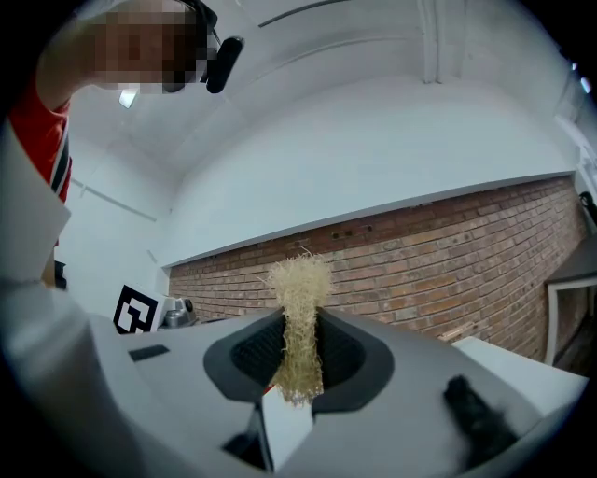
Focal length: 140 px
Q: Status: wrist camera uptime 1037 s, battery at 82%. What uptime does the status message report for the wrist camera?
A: The wrist camera's reported uptime is 1037 s.
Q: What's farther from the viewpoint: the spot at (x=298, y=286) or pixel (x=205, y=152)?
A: Pixel (x=205, y=152).
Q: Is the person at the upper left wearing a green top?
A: No, the top is red with dark and white stripes.
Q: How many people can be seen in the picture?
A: One person.
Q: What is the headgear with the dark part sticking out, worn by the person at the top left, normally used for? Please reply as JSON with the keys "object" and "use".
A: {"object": "dark head-worn gear", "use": "worn on the head, though its exact purpose isn't clear from the photo"}
